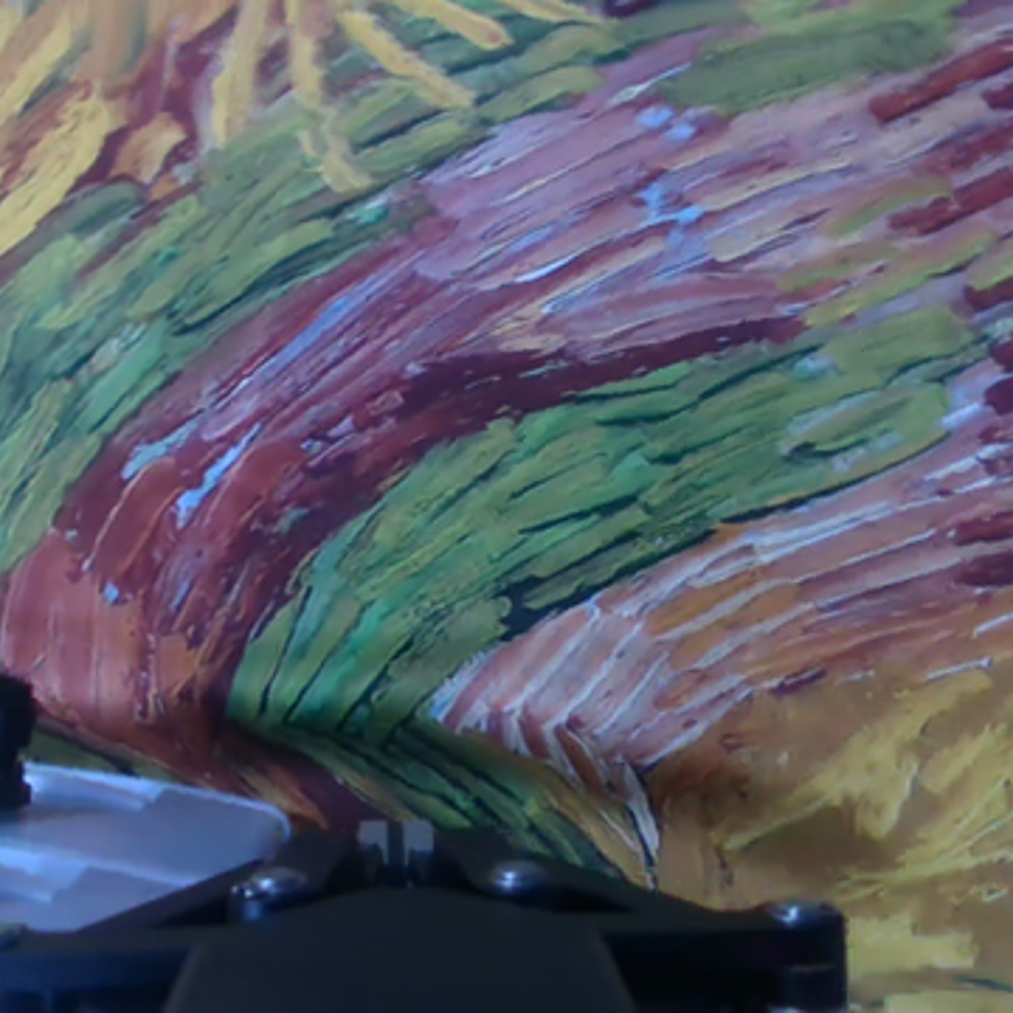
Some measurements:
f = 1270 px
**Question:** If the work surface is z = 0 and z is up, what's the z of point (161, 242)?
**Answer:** 0 mm

